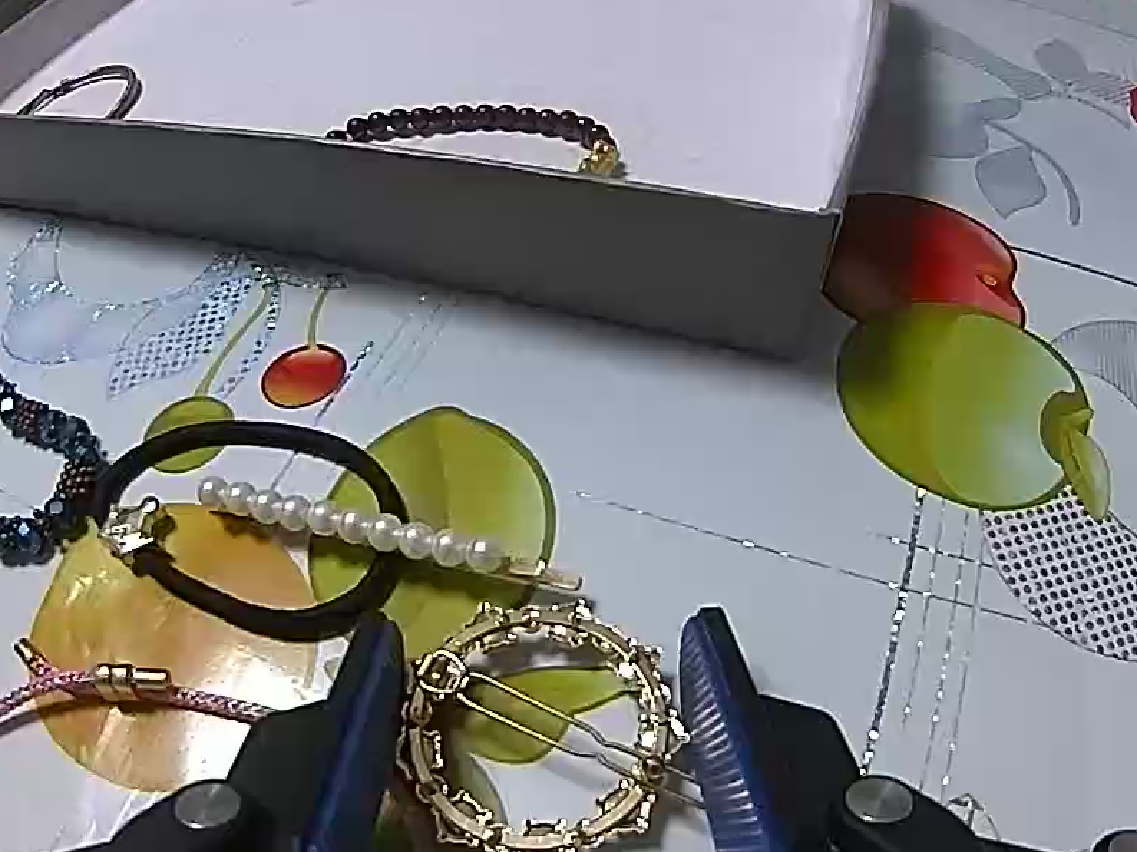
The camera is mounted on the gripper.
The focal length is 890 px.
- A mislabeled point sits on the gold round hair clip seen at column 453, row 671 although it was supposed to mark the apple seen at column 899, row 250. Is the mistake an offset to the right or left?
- left
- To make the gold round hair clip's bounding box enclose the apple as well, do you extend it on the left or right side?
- right
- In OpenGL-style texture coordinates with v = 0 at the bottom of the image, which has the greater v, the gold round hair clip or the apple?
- the apple
